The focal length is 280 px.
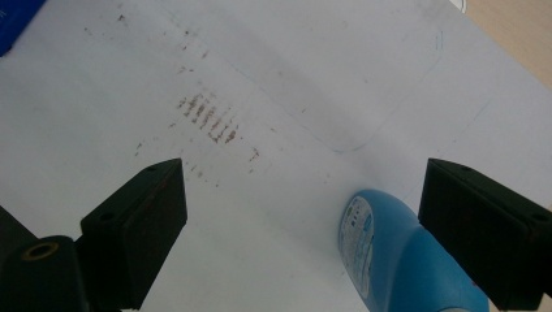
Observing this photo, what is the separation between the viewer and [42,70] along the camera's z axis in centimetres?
31.9

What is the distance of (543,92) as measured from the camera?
30.0cm

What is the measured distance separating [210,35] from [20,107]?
0.234 metres

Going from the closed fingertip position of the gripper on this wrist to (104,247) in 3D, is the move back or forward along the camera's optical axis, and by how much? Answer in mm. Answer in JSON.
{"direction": "back", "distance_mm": 51}

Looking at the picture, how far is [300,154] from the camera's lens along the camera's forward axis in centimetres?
31.3

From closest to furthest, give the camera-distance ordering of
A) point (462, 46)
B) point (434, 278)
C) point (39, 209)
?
point (434, 278) → point (462, 46) → point (39, 209)

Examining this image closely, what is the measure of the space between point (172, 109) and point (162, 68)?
0.048 m

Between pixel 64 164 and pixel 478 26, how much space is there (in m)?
0.483

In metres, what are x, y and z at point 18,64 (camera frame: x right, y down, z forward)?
(-0.291, -0.104, 0.319)

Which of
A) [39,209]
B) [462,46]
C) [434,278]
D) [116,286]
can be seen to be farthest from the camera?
[39,209]

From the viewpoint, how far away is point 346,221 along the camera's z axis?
287 mm

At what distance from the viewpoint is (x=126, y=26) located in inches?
12.34

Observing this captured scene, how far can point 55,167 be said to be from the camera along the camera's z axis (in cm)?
32.3

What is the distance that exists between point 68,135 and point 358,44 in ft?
1.120

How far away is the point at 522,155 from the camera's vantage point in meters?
0.303

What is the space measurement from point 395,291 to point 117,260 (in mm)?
159

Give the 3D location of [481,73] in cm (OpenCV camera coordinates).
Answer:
(22.1, -8.8, 30.1)

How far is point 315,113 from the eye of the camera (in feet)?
1.017

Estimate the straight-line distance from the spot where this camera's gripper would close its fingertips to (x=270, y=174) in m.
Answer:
0.204

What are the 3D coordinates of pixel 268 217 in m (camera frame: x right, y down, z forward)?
(-0.008, 0.070, 0.317)

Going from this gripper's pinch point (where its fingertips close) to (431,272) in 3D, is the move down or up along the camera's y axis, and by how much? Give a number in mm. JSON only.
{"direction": "down", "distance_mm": 59}

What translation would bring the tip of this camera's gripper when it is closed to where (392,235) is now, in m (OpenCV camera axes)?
(0.073, 0.050, 0.085)

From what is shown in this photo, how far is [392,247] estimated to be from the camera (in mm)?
189

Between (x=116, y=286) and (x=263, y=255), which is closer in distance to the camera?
(x=116, y=286)

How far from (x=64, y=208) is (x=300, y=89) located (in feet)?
0.995

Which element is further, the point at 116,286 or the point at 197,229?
the point at 197,229
